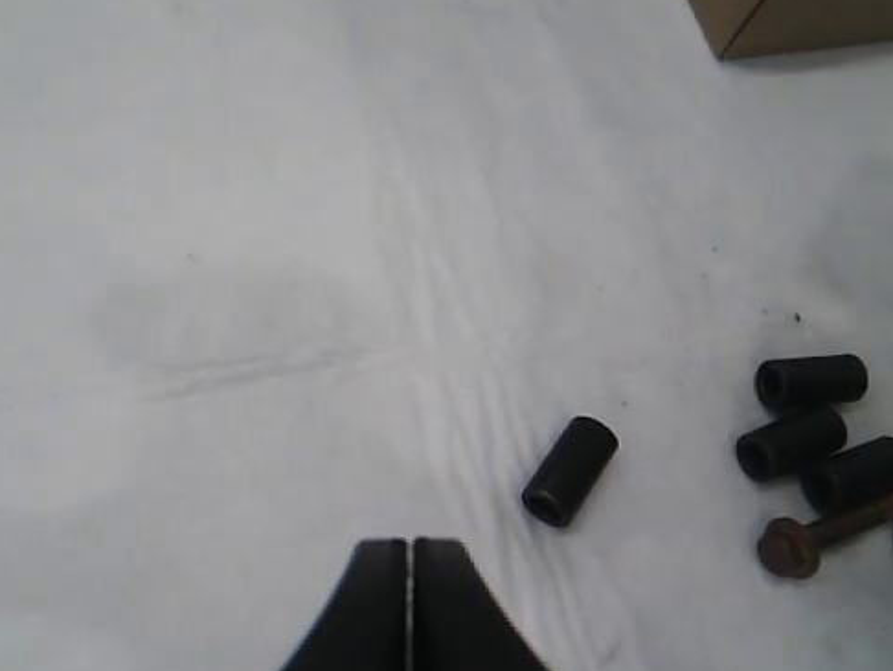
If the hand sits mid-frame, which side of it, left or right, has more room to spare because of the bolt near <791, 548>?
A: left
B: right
A
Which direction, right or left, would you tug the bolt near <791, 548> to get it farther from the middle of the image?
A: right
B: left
A
